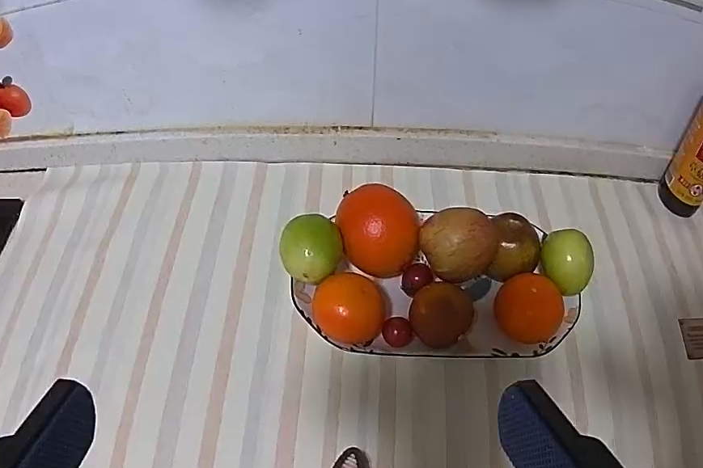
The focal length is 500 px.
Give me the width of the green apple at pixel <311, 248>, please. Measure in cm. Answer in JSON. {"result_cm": 5.4}
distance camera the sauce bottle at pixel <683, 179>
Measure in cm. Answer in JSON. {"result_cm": 46.2}
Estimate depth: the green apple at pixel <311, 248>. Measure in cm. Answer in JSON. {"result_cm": 42.0}
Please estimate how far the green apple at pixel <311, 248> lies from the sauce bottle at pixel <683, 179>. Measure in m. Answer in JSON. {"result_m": 0.466}
